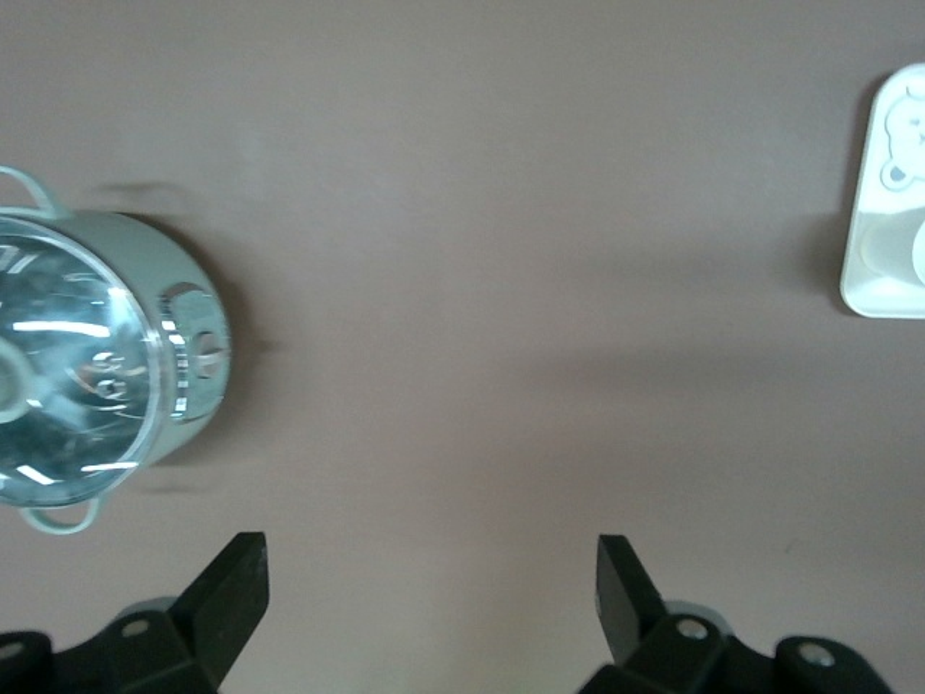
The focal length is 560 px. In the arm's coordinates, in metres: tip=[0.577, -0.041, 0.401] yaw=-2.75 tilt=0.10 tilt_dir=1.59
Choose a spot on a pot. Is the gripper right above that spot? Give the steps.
Pot: at (101, 362)
Spot straight below the gripper: (472, 340)
Error right in the picture ≈ -0.318 m
Error up in the picture ≈ 0.002 m
Picture right, in the arm's axes = (cos(yaw), sin(yaw)) = (cos(-2.75), sin(-2.75)) = (-0.924, -0.382)
Picture up, in the arm's axes = (-sin(yaw), cos(yaw)) = (0.382, -0.924)
Move = error right · picture right + error up · picture up = -0.318 · (-0.924, -0.382) + 0.002 · (0.382, -0.924) = (0.295, 0.120) m
Goal = tip + move = (0.577, -0.041) + (0.295, 0.120) = (0.872, 0.079) m
Distance to move = √(0.295² + 0.120²) = 0.318 m
Lined up (within 0.02 m)? 0.318 ≥ 0.02, so no
